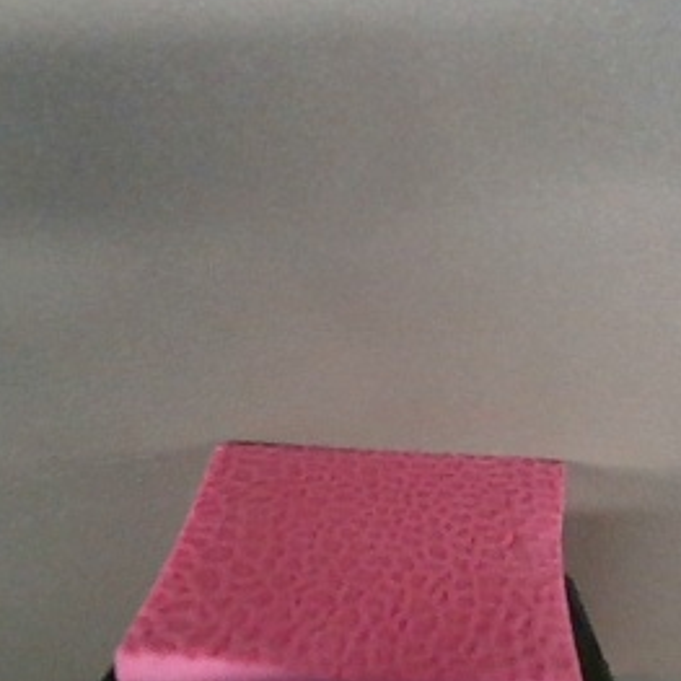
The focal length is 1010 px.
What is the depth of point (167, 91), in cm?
15.5
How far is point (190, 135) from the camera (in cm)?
15.7
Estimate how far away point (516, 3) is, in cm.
14.7
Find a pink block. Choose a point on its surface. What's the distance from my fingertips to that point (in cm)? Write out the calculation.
Where the fingertips would meet: pixel (372, 617), depth: about 16.4 cm
Pink block: pixel (348, 677), depth: about 11.6 cm
Forward = object depth - fingertip depth = 11.6 - 16.4 = -4.8 cm
Right of the fingertips: about 0.0 cm
Down from the fingertips: about -1.1 cm
Total distance = sqrt(forward^2 + right^2 + down^2) = sqrt((-4.8)^2 + 0.0^2 + (-1.1)^2) = 4.9 cm
